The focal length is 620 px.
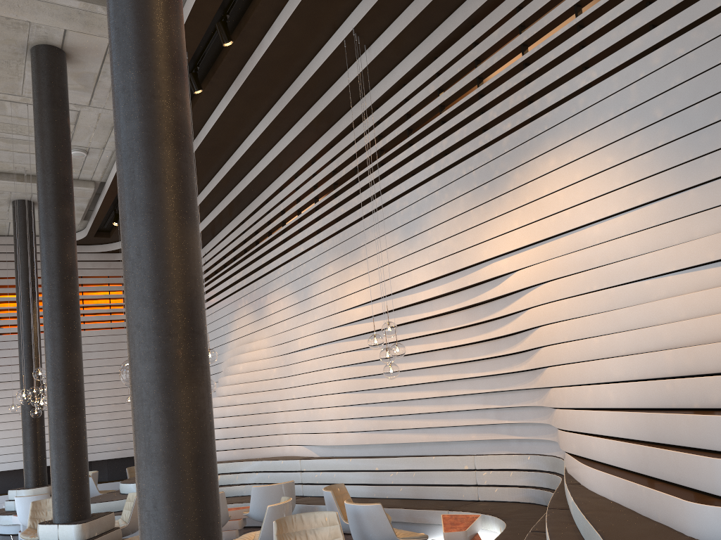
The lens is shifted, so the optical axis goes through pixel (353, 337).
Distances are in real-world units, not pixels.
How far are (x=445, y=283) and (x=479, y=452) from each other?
210cm

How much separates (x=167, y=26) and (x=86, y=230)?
1189 cm

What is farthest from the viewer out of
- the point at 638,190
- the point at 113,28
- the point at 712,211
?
the point at 638,190

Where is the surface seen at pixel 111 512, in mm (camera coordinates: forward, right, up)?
(6870, -2675, -1949)

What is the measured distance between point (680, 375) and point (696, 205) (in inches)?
48.5

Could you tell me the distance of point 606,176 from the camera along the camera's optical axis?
15.6 feet

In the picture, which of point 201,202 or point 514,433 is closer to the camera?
point 514,433

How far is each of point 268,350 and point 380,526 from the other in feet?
17.5

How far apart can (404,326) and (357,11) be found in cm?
345

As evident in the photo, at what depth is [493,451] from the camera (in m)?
7.12

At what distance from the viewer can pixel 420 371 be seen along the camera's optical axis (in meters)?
7.43

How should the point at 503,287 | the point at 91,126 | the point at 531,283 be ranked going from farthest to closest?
the point at 91,126, the point at 503,287, the point at 531,283

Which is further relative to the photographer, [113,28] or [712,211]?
[712,211]

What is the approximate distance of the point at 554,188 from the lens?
5.20 meters

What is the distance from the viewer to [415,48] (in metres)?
6.75

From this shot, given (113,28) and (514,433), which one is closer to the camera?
(113,28)

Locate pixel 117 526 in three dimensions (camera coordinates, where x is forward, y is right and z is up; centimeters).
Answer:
(805, -306, -246)

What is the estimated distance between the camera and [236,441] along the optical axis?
10.2 metres

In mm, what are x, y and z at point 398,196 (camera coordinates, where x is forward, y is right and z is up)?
(7186, 520, 1629)

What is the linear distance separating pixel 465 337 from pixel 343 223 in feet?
8.28

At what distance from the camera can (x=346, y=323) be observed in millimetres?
8239

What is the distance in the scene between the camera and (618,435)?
4.05 metres

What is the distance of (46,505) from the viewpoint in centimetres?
846
